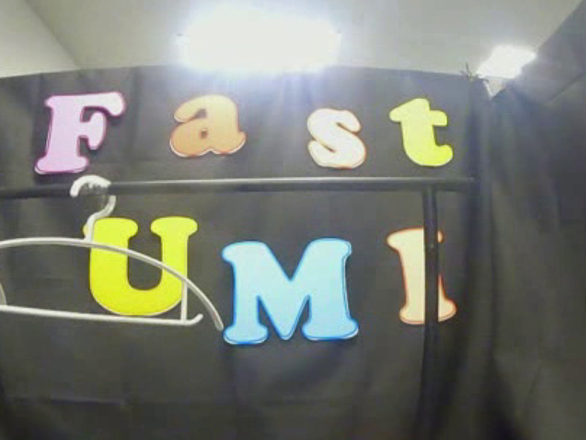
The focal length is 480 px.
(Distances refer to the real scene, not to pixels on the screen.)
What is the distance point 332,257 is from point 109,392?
0.72 m

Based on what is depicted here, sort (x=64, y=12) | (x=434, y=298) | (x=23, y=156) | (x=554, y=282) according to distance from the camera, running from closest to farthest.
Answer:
(x=434, y=298) < (x=554, y=282) < (x=23, y=156) < (x=64, y=12)

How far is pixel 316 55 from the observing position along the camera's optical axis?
300.7cm

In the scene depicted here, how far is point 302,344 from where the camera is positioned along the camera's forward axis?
1153 mm

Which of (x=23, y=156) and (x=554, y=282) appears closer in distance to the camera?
(x=554, y=282)

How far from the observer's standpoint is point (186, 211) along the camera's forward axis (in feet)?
4.18

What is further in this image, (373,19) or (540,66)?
(373,19)

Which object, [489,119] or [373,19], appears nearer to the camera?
[489,119]

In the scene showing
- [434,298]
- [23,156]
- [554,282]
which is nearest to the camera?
[434,298]

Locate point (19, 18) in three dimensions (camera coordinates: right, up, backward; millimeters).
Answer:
(-1547, 1398, -2157)

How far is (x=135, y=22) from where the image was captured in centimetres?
249.7

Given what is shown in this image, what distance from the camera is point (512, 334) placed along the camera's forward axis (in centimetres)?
105.5

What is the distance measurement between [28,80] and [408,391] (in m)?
1.62

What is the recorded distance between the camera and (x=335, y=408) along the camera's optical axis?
1095 mm

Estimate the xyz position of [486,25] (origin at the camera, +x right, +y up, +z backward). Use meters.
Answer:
(1.320, 1.437, -2.633)

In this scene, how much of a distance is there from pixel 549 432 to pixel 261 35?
9.177 feet

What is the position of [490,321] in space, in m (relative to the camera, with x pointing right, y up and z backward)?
(0.544, -0.299, -1.151)

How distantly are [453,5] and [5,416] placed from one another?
3.12 m

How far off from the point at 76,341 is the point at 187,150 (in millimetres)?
706

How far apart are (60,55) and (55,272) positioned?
89.56 inches

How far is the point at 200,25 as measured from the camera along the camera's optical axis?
8.589ft

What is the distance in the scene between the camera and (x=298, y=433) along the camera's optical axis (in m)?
1.06

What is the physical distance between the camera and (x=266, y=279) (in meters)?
1.21
